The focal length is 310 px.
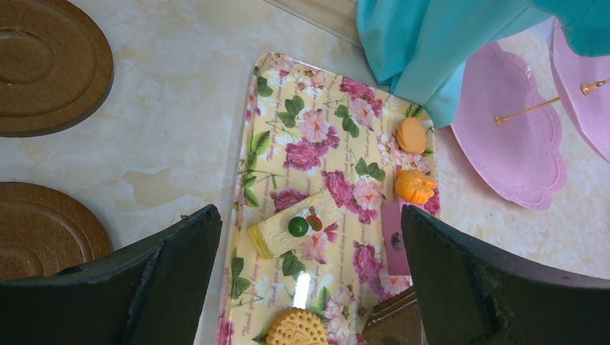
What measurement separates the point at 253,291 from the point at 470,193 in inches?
11.26

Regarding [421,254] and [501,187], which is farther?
[501,187]

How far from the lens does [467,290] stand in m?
0.086

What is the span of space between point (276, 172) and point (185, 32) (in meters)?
0.145

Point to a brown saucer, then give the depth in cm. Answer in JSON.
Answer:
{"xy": [43, 68], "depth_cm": 20.8}

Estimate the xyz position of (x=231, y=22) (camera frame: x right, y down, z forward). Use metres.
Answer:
(-0.074, -0.142, 0.292)

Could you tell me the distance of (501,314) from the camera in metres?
0.070

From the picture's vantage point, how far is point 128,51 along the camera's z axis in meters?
0.242

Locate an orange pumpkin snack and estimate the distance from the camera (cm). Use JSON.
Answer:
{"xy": [414, 185], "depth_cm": 29.1}

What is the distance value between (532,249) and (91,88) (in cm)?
50.9

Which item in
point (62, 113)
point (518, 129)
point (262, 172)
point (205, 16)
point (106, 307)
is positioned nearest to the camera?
point (106, 307)

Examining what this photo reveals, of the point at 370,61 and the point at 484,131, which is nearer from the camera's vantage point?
the point at 370,61

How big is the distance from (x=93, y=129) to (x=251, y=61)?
5.64 inches

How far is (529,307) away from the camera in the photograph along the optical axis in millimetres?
61

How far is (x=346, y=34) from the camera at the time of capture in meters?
0.344

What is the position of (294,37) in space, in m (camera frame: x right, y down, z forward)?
(-0.016, -0.141, 0.322)

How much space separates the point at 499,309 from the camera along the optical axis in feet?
0.233

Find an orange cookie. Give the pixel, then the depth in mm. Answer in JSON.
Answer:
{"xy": [411, 135], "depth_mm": 331}

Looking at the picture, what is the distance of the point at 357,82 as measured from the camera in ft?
1.056

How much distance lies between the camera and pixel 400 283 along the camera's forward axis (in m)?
0.292

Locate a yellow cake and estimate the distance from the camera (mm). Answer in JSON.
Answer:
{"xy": [291, 228], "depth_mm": 215}
